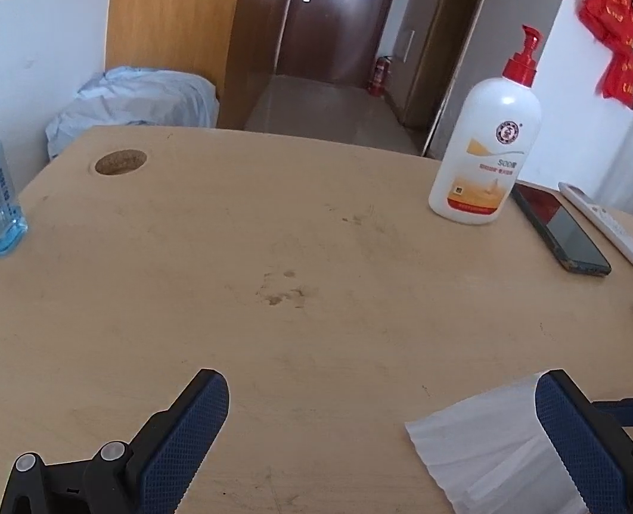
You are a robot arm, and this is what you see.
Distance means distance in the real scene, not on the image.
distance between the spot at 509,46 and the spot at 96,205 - 186 cm
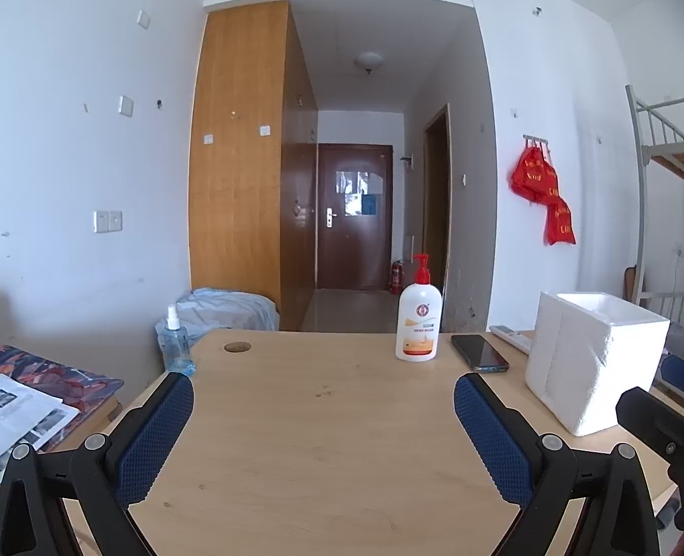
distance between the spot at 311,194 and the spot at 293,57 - 177 cm
